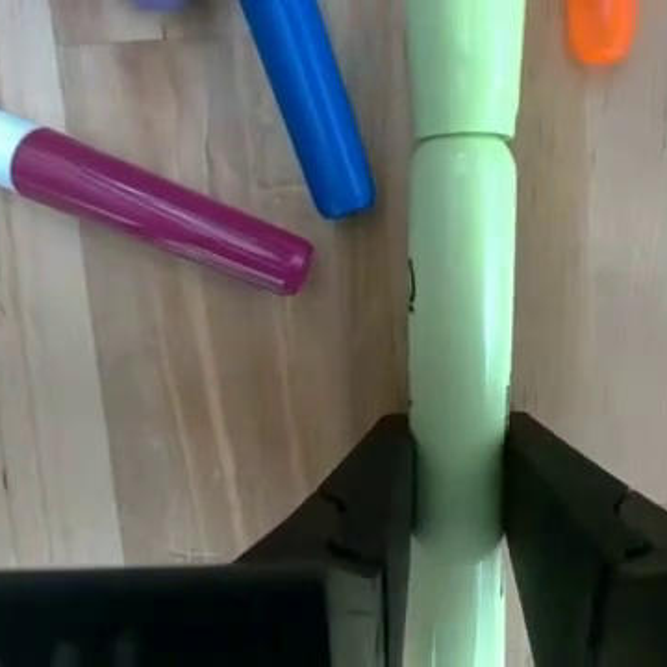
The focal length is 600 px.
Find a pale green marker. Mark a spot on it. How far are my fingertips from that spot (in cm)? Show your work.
Where the fingertips would meet: pixel (459, 437), depth: about 10.9 cm
Pale green marker: pixel (462, 30), depth: about 8.2 cm
Forward = object depth - fingertip depth = 8.2 - 10.9 = -2.7 cm
Right of the fingertips: about -0.2 cm
Down from the fingertips: about -6.0 cm
Total distance = sqrt(forward^2 + right^2 + down^2) = sqrt((-2.7)^2 + (-0.2)^2 + (-6.0)^2) = 6.6 cm
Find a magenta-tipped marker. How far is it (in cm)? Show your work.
Pixel: (10, 151)
Opposite edges: (35, 198), (61, 133)
Span in pixels = sqrt((61 - 35)^2 + (198 - 133)^2) = 70 px
Actual span: about 1.1 cm
Depth = focal length * actual span / span in pixels = 600 * 1.1 / 70 = 9.4 cm
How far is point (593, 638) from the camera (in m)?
0.062
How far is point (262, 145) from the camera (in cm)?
9.9
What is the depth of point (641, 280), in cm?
10.5
